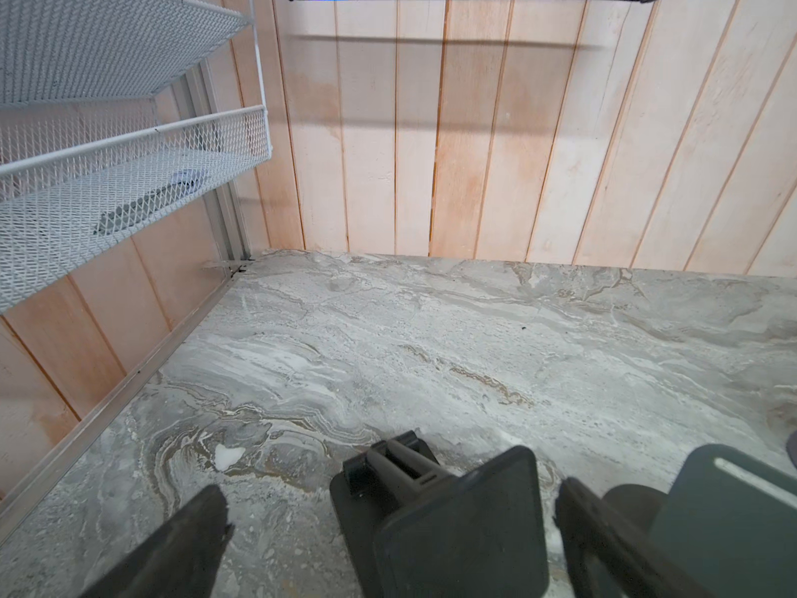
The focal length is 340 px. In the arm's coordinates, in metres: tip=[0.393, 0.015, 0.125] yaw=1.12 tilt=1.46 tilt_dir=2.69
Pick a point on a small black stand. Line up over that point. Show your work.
Small black stand: pixel (441, 534)
Going straight down, the gripper lands at: (392, 528)
Offset right in the image ≈ 0.016 m
Offset up in the image ≈ 0.002 m
Image right, in the arm's axes = (cos(yaw), sin(yaw)) = (cos(1.12), sin(1.12)) = (0.436, 0.900)
Image up, in the arm's axes = (-sin(yaw), cos(yaw)) = (-0.900, 0.436)
Move = offset right × image right + offset up × image up = 0.016 × (0.436, 0.900) + 0.002 × (-0.900, 0.436) = (0.005, 0.015) m
Goal = tip + move = (0.393, 0.015) + (0.005, 0.015) = (0.398, 0.030) m
Distance to move = √(0.005² + 0.015²) = 0.016 m
Lined up already (within 0.02 m)? 0.016 < 0.02, so yes
